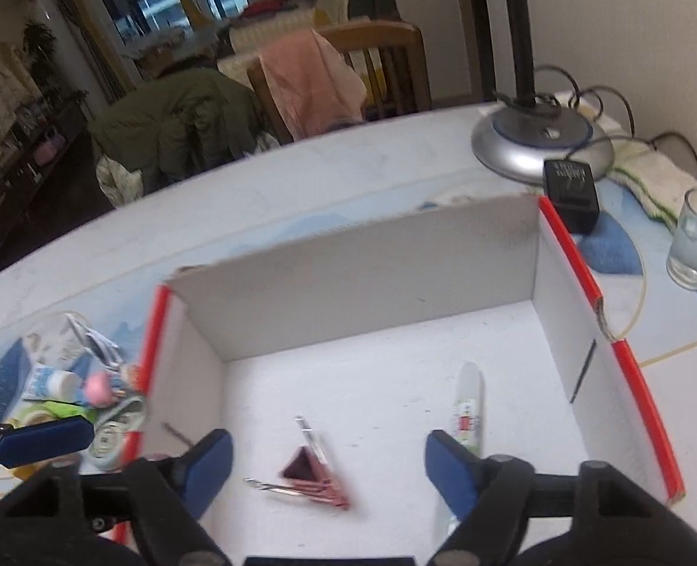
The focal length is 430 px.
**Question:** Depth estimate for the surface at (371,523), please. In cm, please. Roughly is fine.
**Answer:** 25 cm

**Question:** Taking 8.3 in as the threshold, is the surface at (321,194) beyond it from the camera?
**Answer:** Yes

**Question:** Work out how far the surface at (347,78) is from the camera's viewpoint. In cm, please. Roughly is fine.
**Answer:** 106 cm

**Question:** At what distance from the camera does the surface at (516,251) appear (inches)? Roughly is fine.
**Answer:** 12 in

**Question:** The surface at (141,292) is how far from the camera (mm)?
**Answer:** 480 mm

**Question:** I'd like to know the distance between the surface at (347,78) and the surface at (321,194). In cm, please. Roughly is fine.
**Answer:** 70 cm

